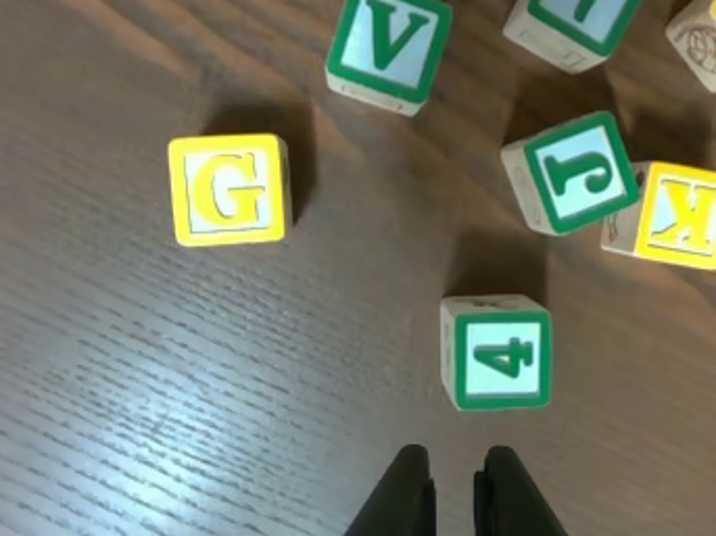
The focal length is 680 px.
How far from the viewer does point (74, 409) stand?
0.767 ft

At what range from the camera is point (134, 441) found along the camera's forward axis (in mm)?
236

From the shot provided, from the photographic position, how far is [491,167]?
0.227 metres

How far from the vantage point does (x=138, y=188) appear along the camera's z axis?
0.226m

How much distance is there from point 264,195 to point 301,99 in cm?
4.4

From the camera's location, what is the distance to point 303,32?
0.221m

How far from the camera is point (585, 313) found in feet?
0.764

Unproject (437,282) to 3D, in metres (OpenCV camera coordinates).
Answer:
(0.028, 0.005, 0.231)

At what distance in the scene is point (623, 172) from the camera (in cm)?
19.7

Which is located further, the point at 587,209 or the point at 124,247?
the point at 124,247

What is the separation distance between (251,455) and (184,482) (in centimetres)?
2.3

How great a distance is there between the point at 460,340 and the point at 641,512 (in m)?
0.108

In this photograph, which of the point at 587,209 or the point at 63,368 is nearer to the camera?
the point at 587,209

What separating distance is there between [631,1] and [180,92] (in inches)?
5.62

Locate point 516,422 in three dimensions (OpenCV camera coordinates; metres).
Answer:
(0.057, 0.055, 0.237)

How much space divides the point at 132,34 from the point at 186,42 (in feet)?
0.054

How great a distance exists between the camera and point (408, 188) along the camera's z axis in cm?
22.7

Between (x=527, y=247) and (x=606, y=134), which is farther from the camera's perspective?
(x=527, y=247)

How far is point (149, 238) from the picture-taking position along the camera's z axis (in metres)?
0.228

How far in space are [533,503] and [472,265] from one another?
0.160 meters

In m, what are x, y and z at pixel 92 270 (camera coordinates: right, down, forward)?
(-0.083, 0.000, 0.229)
